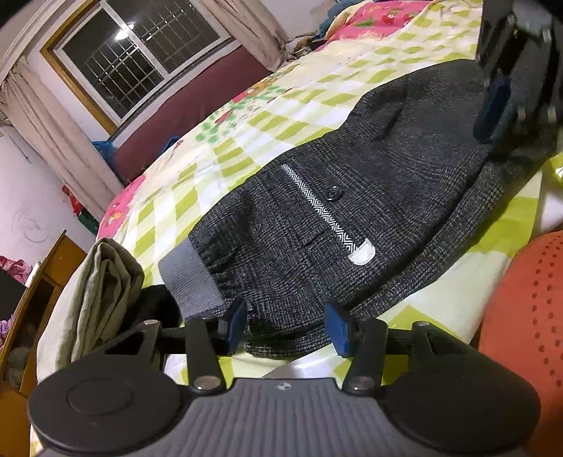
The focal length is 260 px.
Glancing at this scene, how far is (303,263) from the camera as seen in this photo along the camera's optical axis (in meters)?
0.19

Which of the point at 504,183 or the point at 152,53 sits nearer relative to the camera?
the point at 504,183

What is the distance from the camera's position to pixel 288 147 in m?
0.37

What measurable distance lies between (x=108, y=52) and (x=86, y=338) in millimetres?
2838

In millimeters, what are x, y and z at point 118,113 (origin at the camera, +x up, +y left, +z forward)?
(1276, 1624, 1963)

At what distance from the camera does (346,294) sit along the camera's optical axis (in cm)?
15.9

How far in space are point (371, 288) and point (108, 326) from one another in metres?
0.24

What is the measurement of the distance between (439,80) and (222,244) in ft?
0.98

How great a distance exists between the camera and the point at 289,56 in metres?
1.83

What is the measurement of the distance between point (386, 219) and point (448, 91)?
195 mm

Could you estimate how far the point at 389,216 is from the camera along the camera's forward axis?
0.18 meters

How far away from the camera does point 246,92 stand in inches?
42.02

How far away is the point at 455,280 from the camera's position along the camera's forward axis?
0.13 meters

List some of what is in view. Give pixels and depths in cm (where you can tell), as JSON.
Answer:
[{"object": "barred window", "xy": [137, 59]}, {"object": "white wall", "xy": [27, 196]}, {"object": "bed", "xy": [415, 42], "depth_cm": 50.7}]

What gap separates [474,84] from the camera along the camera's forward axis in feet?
0.63

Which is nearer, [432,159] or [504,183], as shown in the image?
[504,183]

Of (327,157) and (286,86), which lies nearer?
(327,157)

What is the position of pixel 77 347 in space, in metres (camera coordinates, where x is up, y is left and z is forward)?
(-0.095, 0.190, 0.172)
